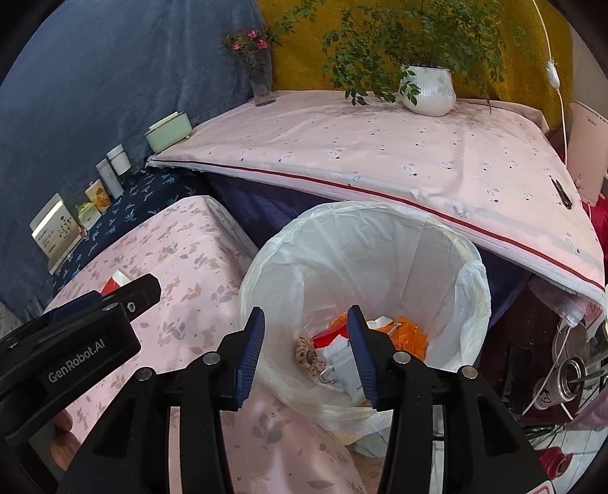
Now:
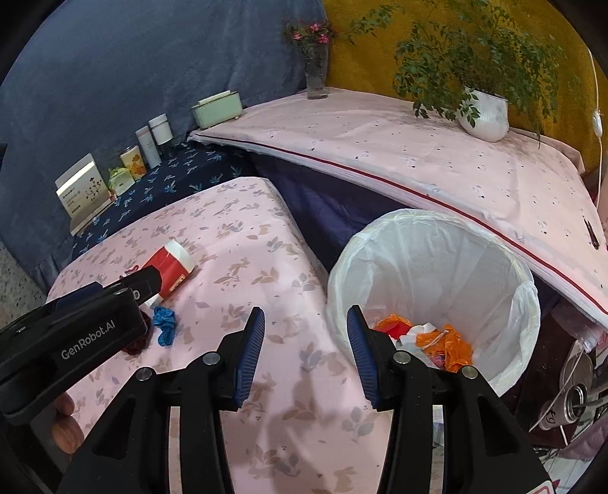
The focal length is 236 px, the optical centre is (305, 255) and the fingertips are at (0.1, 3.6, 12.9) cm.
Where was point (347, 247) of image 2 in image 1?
[259, 255]
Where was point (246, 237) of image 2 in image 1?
[179, 257]
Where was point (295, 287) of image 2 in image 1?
[213, 300]
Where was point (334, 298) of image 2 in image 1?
[240, 307]
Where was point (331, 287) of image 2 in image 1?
[239, 297]
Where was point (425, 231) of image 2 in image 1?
[350, 223]
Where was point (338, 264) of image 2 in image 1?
[248, 272]
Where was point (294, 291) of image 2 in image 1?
[212, 304]
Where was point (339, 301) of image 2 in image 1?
[244, 310]
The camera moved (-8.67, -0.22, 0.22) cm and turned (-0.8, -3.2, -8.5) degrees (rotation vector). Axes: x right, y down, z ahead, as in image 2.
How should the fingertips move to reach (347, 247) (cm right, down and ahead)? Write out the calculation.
Same point in image 1: (259, 255)
Lens distortion: small
With the camera's turn undone = (259, 255) rotated by (0.8, 3.2, 8.5) degrees = (273, 246)
Parallax in x = 273 - 347 = -74 px
Pixels from centre = 273 - 305 = -32 px
Depth = (focal length * move right - pixels from centre * move ahead) / parallax = (236 * (-8.67) - (-32) * 0.22) / (-74) = (-2046.12 - (-7.04)) / (-74) = -2039.08 / (-74) = 27.6 cm
Right of the camera = (x - centre x) * depth / focal length = (347 - 305) * 27.6 / 236 = 4.9 cm
Down from the camera = (y - centre y) * depth / focal length = (247 - 255) * 27.6 / 236 = -0.9 cm
From the fingertips = (right, down, depth) - fingertips = (4.9, -0.9, 27.6) - (0.1, 3.6, 12.9) = (4.8, -4.5, 14.7) cm
If I closed now, would that point be between the fingertips? no
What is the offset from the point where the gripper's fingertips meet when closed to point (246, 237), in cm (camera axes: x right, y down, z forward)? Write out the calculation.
Same point in image 1: (179, 257)
Lens distortion: too large to triangulate
Estimated depth ~ 33.1 cm
Right of the camera = (x - centre x) * depth / focal length = (246 - 305) * 33.1 / 236 = -8.3 cm
Down from the camera = (y - centre y) * depth / focal length = (237 - 255) * 33.1 / 236 = -2.5 cm
From the fingertips = (right, down, depth) - fingertips = (-8.3, -2.5, 33.1) - (0.1, 3.6, 12.9) = (-8.4, -6.1, 20.2) cm
If I closed now, would that point be between the fingertips? no
